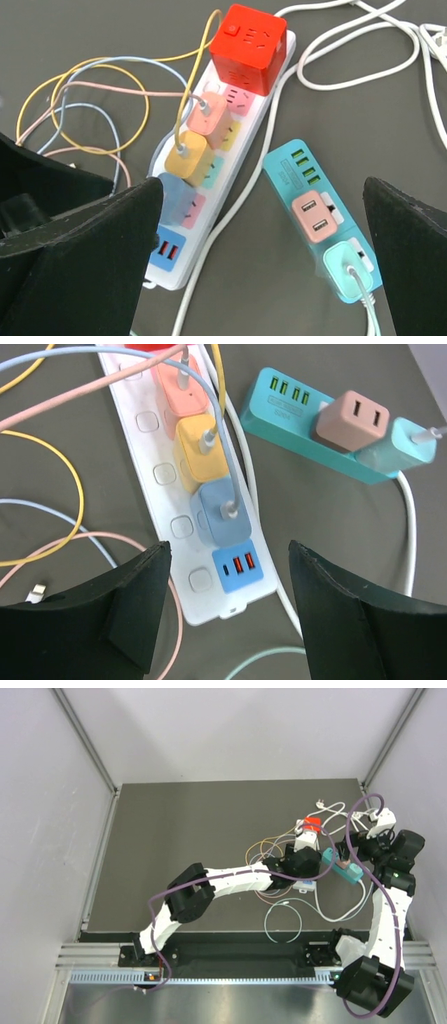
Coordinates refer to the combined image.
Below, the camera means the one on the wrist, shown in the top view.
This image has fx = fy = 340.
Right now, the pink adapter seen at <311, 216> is 14 centimeters from the gripper tips.
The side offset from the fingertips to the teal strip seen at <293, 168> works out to 3 centimeters right.
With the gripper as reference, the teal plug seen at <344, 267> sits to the right.
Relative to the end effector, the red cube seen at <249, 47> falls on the left.
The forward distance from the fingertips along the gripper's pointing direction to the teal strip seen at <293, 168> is 12 centimeters.
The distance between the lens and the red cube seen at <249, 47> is 32 centimeters.
